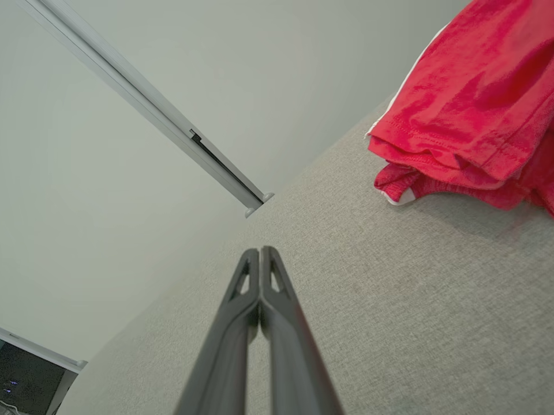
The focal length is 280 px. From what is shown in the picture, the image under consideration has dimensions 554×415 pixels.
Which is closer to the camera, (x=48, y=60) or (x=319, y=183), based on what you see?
(x=319, y=183)

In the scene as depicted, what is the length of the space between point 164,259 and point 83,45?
0.58 metres

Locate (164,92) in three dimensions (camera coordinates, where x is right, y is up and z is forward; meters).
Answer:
(-0.263, 0.267, 0.662)

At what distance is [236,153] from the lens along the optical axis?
754mm

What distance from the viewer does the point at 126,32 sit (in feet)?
1.97

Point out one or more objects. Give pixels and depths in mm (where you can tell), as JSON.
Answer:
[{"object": "garment", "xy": [498, 110]}, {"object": "dark box", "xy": [19, 381], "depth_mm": 1584}]

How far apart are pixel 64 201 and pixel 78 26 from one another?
0.43 metres

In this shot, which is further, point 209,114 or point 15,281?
point 15,281

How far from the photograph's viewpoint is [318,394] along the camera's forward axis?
0.171 ft

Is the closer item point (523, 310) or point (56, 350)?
point (523, 310)

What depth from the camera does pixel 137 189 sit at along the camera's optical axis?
756 millimetres

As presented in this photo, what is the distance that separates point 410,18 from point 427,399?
2.537 ft

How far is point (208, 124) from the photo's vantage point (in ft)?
2.33

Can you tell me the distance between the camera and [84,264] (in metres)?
0.83

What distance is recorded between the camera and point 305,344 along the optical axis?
2.50 inches

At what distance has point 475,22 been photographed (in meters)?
0.21

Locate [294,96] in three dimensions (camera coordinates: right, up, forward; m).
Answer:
(0.039, 0.266, 0.711)

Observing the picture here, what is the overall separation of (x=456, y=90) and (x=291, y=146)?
58.6 cm
